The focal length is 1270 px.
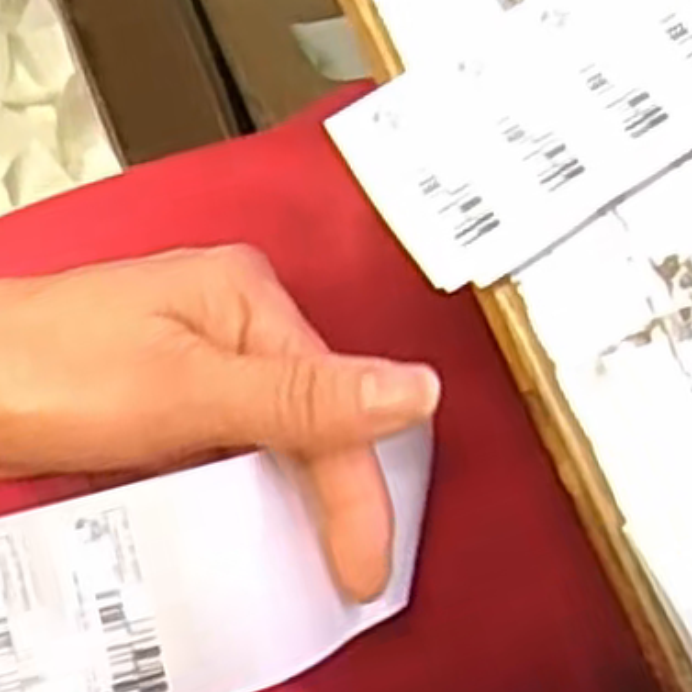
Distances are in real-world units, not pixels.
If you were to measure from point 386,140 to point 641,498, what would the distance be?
4.20 inches

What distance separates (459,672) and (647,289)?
0.146 meters

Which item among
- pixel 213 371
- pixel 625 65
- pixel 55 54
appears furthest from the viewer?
pixel 55 54

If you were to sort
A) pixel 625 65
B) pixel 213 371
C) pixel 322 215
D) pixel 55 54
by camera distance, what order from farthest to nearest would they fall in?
pixel 55 54 > pixel 322 215 > pixel 625 65 > pixel 213 371

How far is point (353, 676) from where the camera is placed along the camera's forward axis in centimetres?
38.3

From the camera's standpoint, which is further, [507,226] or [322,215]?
[322,215]

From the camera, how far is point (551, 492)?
1.343 feet

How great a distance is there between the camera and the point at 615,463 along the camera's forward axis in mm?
304

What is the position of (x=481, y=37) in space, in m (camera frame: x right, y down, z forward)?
(0.035, -0.079, 0.320)

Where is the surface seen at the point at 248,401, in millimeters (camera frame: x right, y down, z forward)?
(-22, 12, 287)

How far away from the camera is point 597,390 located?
0.309 metres

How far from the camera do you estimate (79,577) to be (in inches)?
11.33

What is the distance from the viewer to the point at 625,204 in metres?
0.313

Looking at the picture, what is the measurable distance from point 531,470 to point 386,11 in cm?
15.9

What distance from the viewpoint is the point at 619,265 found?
0.313 meters

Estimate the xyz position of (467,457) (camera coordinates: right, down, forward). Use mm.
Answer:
(39, 36, 404)

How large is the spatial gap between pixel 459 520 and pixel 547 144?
139mm

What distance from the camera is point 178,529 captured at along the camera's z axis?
28.9 centimetres

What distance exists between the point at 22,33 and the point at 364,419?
882 millimetres

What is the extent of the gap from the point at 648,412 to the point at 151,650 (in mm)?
130

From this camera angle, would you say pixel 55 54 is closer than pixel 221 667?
No

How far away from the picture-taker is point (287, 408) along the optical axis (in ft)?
0.948
